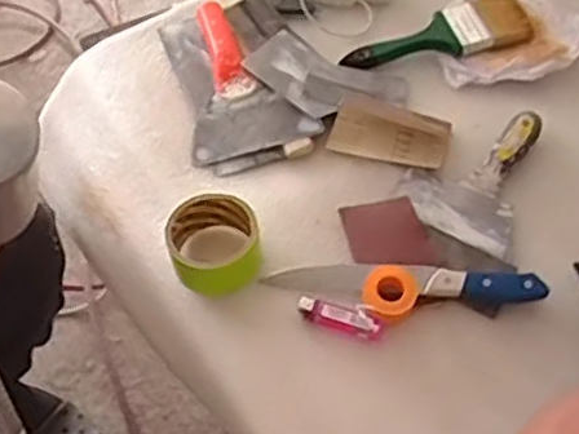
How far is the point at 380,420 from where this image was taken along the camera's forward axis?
0.699 m

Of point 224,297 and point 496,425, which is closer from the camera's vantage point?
point 496,425

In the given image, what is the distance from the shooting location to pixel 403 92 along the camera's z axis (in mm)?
942

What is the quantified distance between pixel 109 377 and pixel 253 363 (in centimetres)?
59.7

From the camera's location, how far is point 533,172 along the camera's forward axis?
0.865 meters

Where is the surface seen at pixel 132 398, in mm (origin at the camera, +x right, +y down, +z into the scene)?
(-238, 275, 1234)

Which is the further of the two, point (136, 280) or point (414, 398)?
point (136, 280)

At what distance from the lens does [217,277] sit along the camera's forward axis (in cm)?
75.9

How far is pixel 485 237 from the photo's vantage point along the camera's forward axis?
814mm

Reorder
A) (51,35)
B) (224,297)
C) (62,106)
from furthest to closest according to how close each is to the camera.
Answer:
(51,35), (62,106), (224,297)

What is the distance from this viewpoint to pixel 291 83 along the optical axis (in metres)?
0.920

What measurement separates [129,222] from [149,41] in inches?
9.98

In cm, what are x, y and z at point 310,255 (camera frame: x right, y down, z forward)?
(2.1, 3.7, 80.5)

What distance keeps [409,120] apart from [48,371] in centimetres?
75.0

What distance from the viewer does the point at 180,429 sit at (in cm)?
120.6

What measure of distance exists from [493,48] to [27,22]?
46.13 inches

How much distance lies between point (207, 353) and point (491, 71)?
1.513ft

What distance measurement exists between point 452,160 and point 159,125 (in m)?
0.322

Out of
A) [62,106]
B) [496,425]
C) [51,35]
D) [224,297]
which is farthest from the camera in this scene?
[51,35]

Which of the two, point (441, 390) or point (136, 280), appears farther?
point (136, 280)

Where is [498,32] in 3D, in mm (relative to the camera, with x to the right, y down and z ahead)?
(241, -213, 957)

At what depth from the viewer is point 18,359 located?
3.610 ft

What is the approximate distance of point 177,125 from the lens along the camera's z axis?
2.980 ft
